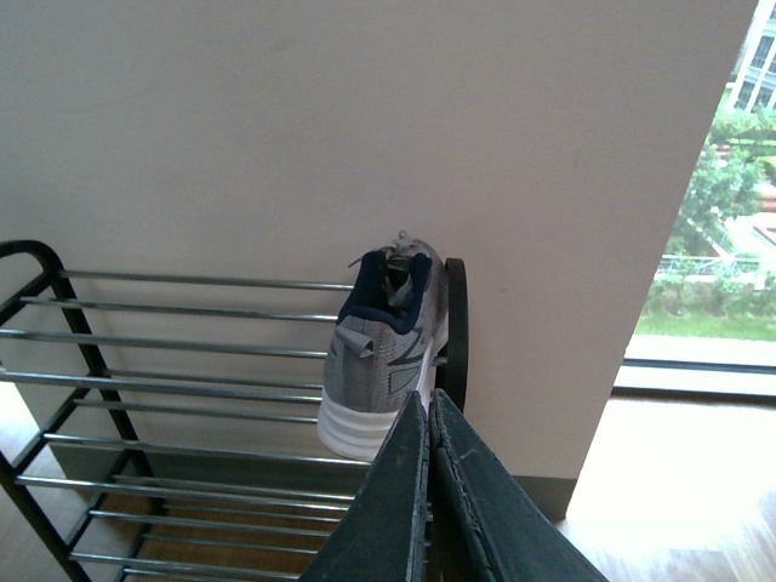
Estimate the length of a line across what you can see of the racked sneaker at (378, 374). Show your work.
True span ≈ 18.5 cm
Edge pixels: (353, 459), (418, 240)
Span in the image = √((418 − 353)² + (459 − 240)²) = 228 px
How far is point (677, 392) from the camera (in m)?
1.14
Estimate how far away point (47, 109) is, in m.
0.50
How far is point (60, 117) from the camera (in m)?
0.50
